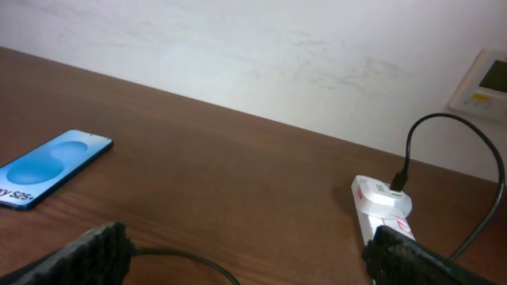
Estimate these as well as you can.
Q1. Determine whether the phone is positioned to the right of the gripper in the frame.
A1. no

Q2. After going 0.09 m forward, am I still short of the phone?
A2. yes

